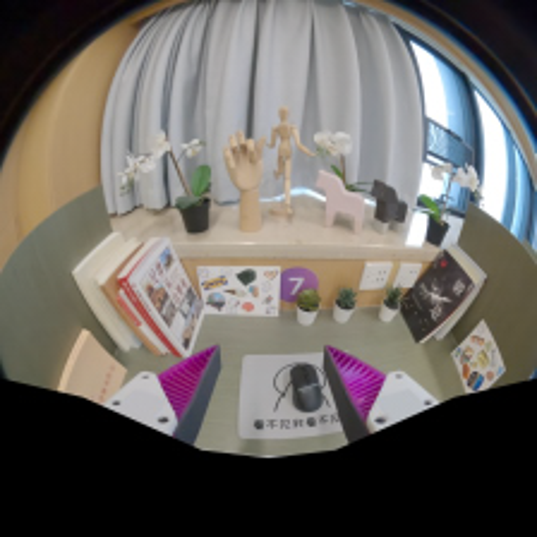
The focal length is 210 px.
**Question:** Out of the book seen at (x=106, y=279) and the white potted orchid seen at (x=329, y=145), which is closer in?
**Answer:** the book

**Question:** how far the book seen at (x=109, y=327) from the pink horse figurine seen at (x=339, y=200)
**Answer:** 0.653m

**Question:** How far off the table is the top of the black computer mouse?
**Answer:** 0.045m

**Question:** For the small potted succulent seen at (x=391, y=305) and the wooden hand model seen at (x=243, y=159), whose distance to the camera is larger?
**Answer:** the small potted succulent

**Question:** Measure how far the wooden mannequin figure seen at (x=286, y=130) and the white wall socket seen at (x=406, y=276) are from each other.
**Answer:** 0.525m

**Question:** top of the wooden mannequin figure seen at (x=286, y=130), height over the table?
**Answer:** 0.469m

